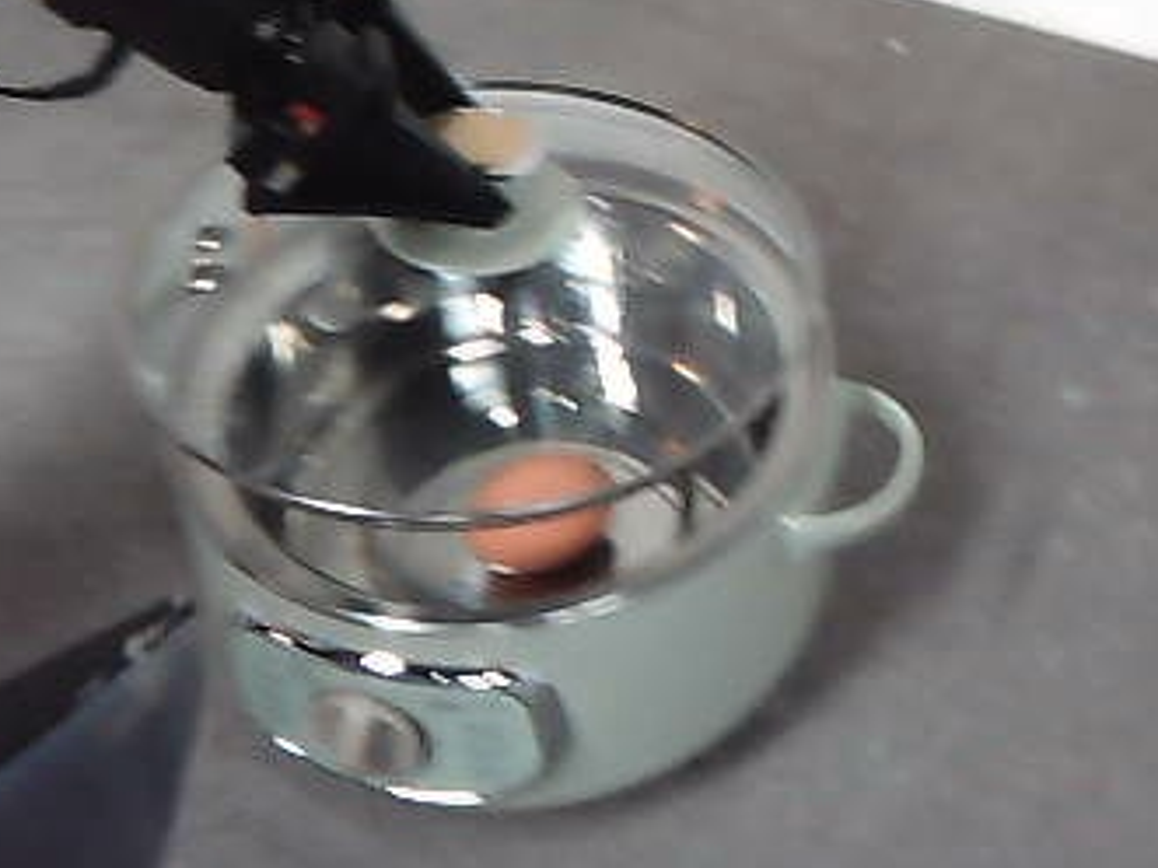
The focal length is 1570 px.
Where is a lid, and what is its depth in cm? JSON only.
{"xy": [523, 414], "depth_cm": 67.3}
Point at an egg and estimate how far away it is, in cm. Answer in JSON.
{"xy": [544, 544], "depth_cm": 60.2}
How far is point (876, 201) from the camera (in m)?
0.827
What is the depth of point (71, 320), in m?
0.769
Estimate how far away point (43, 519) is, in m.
0.687
